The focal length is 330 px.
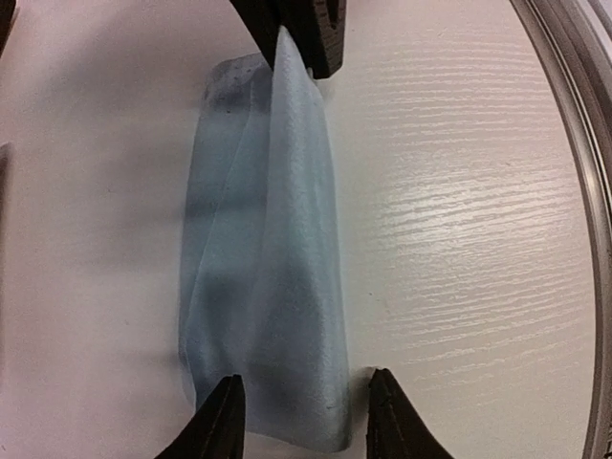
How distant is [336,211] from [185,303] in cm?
6.4

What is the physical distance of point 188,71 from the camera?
12.8cm

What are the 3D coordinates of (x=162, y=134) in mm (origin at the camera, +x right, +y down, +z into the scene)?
(-56, -38, 125)

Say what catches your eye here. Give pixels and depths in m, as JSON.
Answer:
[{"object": "white table", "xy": [459, 238], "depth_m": 0.098}]

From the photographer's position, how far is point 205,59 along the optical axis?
0.13 metres

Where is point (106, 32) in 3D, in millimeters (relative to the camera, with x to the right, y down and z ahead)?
(-112, -112, 146)

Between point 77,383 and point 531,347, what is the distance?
19.1 centimetres

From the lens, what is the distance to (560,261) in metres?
0.09

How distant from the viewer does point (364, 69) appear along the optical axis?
11.3 cm

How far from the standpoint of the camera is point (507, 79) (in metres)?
0.10

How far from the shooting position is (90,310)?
4.76 inches

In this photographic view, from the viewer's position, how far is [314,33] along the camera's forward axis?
0.255 feet

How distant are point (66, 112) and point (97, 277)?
97 mm

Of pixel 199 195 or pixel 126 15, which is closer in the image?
pixel 199 195

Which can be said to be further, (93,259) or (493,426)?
(93,259)

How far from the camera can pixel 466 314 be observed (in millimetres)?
94

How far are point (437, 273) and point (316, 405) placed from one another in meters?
0.06

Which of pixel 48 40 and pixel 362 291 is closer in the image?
pixel 362 291
